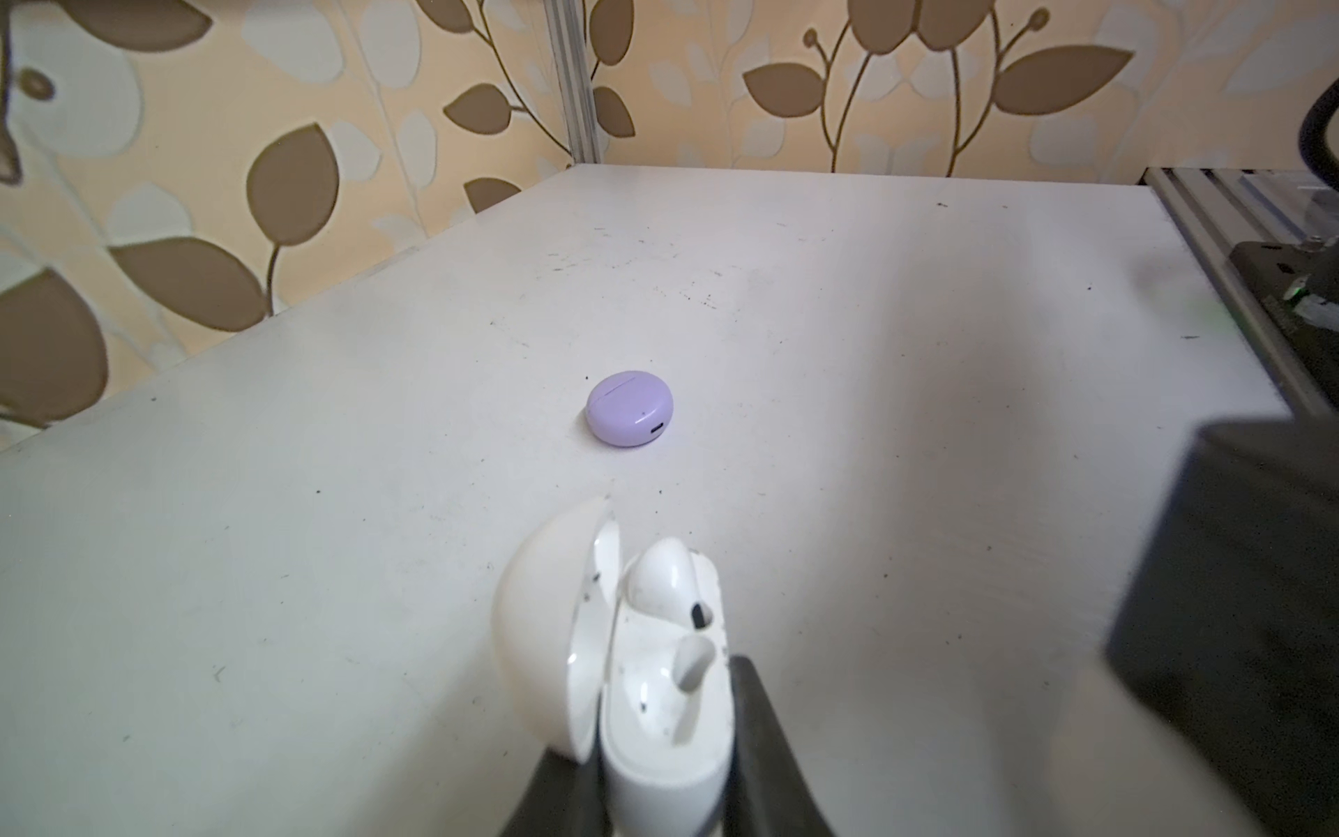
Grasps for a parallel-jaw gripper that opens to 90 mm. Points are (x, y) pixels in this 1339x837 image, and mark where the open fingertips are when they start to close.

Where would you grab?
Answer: [[570, 430], [690, 405]]

